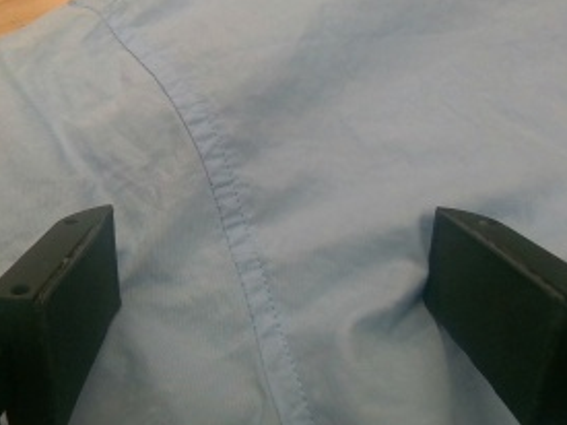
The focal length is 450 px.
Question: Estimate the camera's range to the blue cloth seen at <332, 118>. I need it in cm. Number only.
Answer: 11.6

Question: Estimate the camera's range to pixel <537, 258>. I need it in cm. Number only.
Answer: 7.9

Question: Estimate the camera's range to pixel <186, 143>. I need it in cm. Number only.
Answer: 10.6

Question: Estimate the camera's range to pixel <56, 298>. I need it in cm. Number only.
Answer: 6.4

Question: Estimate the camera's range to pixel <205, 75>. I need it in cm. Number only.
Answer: 11.8

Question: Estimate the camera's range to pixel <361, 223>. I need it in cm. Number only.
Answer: 9.8

